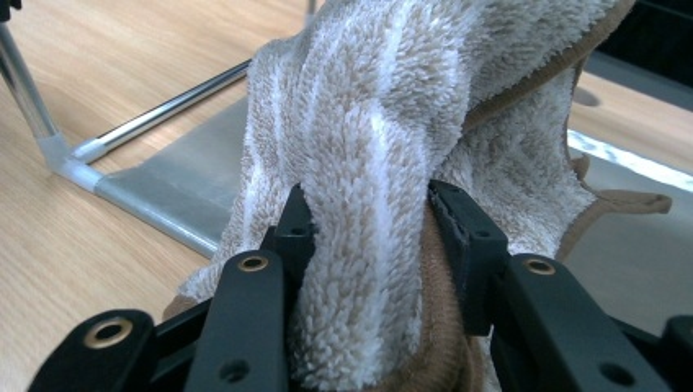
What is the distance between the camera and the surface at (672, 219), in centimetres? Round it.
Somewhere near 26 cm.

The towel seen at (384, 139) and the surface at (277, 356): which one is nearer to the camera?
The surface at (277, 356) is nearer.

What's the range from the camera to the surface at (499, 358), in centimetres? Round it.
The depth is 7 cm.

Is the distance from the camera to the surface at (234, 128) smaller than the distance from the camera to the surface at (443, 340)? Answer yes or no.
no

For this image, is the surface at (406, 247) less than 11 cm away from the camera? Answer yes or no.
yes

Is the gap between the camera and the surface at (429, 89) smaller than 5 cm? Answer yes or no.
no

